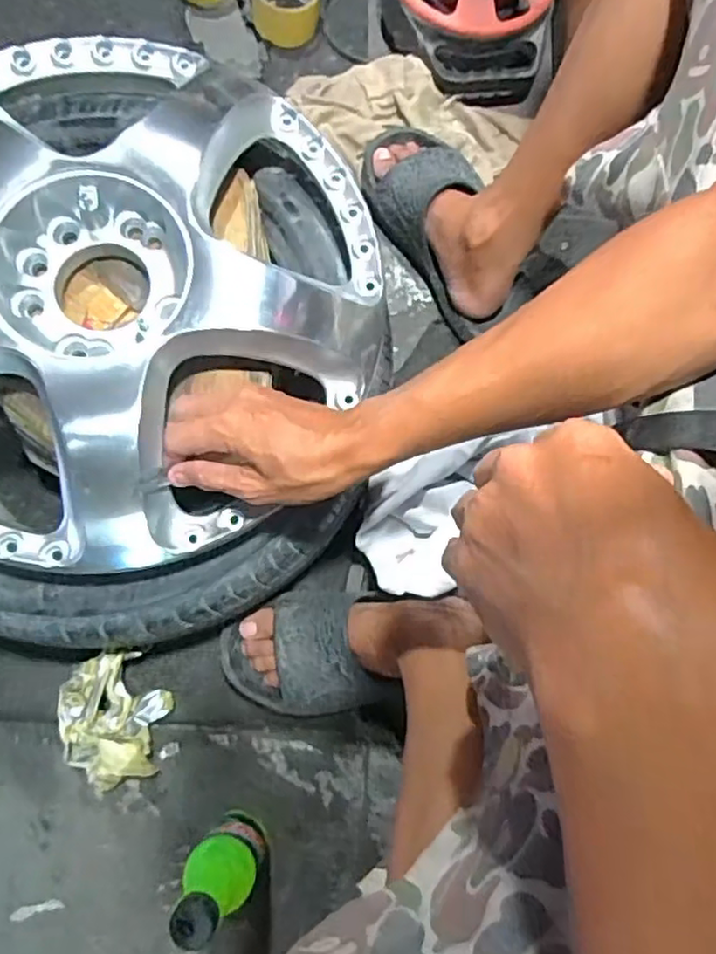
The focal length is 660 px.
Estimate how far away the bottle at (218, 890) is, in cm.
53.5
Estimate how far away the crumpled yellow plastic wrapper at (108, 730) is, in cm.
62.4
